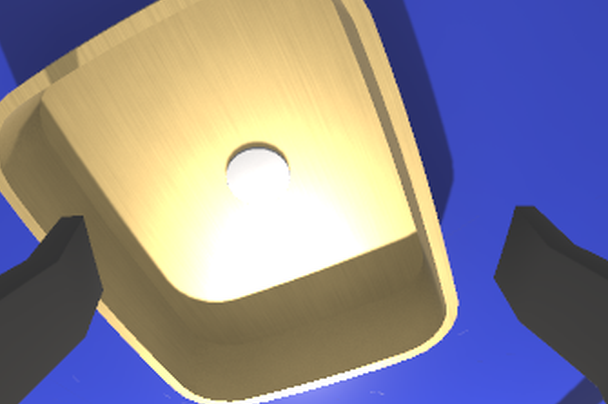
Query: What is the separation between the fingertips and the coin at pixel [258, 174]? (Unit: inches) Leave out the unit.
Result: 2.5
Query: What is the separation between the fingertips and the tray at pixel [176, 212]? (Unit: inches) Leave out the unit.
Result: 3.3
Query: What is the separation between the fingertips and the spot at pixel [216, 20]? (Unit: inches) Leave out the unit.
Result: 3.2
